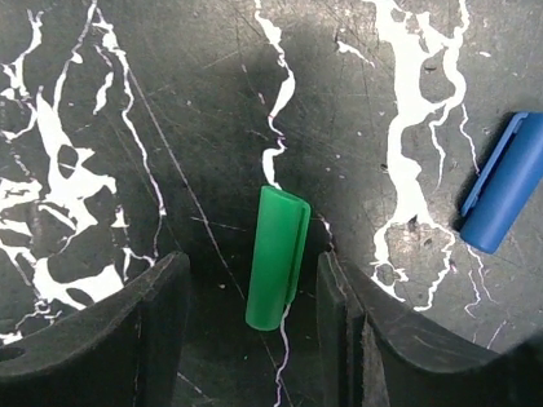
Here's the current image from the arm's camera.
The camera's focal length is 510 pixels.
<question>At what distance from the camera does the blue cap at (519, 181) appear? Round it. Reply in plain English.</question>
<answer>Estimated at 13 cm.</answer>
<question>What's the depth to the point at (137, 376)? Round it. Reply in plain English.</question>
<answer>9 cm or so.</answer>
<question>Could you estimate how far the point at (488, 225) is from the camera? Round it. Reply in plain English.</question>
<answer>14 cm.</answer>
<question>Find the distance between the point at (301, 314) and the camera. Round it. Reply in plain English.</question>
<answer>Estimated at 16 cm.</answer>
<question>camera to the green cap at (277, 257) distance pls
Round it. Reply in plain English.</question>
<answer>Estimated at 14 cm.</answer>
